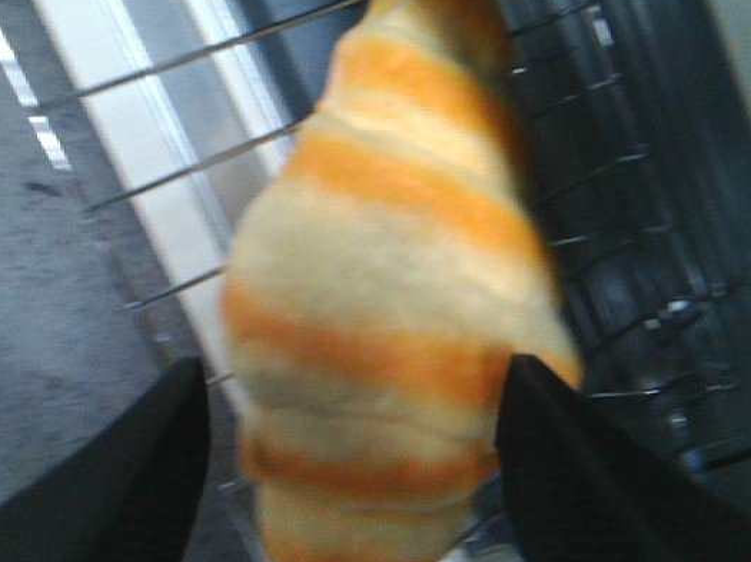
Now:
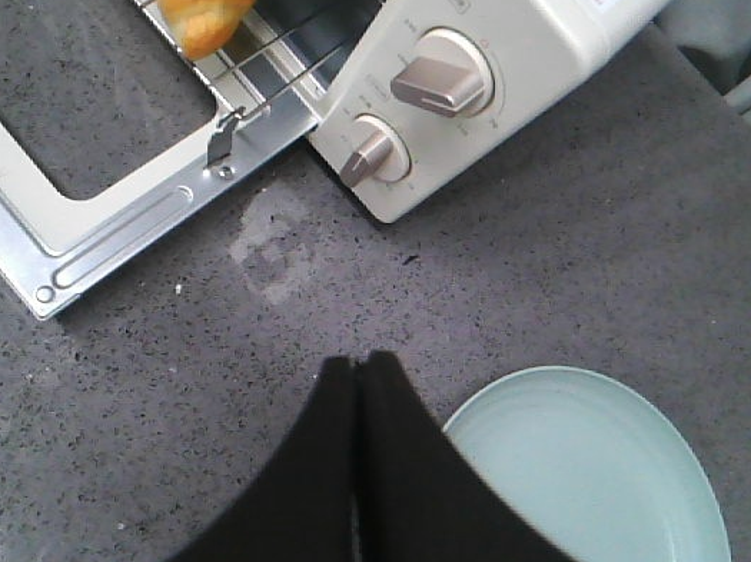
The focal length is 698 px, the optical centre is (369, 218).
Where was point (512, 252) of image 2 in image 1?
hidden
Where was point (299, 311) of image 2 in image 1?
hidden
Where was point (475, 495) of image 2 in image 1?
on the gripper
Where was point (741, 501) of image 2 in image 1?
out of view
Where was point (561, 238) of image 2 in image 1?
hidden
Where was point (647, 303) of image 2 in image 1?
hidden
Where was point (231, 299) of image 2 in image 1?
hidden
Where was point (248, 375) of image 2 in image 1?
hidden
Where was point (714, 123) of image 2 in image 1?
hidden
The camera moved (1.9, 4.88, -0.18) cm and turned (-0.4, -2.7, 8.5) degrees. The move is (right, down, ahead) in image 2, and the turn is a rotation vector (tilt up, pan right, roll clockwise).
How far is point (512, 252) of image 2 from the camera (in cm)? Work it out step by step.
Same point in image 1: hidden, so can't triangulate
Depth ≈ 44.0 cm
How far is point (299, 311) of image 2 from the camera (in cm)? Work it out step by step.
Same point in image 1: hidden, so can't triangulate
Depth ≈ 37.9 cm
